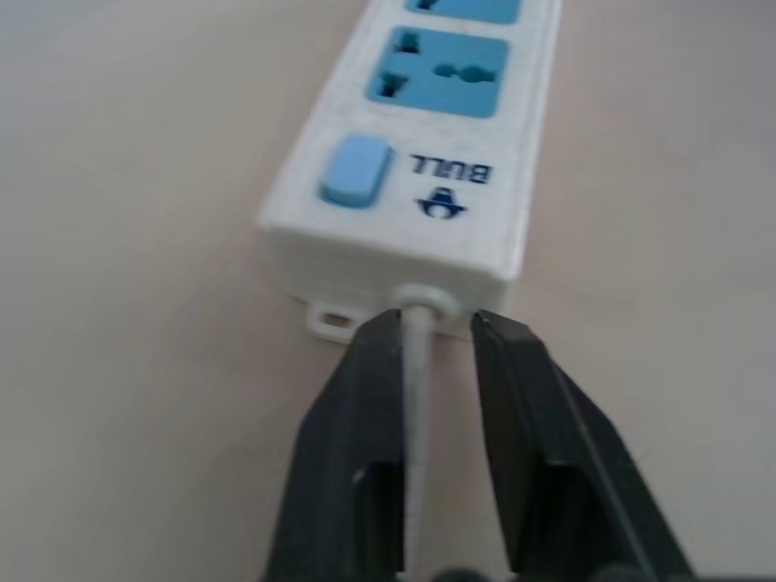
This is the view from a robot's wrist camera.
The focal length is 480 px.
Question: How wide is the blue switch at (359, 163), so I know how far to open the claw in centimeters?
Answer: 1.2

Question: If I'm looking through this camera, how far away is the power strip at (397, 206) in centimeters?
Answer: 10.2

